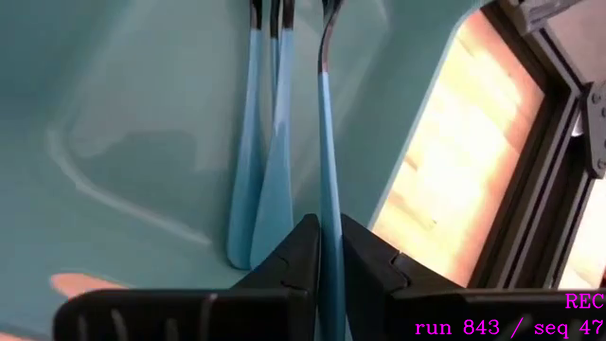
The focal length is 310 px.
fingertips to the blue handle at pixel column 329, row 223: 1.9 centimetres.
